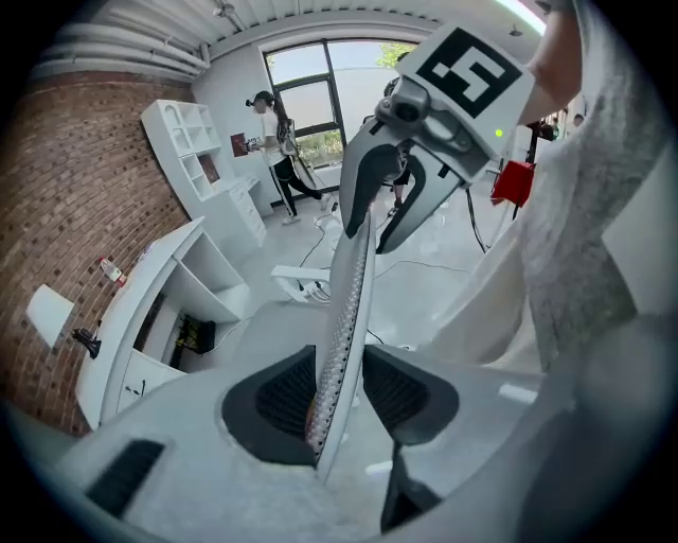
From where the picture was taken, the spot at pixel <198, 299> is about 90 cm away.
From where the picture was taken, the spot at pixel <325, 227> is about 185 cm away.
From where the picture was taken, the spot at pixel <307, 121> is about 206 cm away.
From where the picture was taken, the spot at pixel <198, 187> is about 130 cm away.
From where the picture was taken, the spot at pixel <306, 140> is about 227 cm away.
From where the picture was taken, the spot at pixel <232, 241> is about 166 cm away.
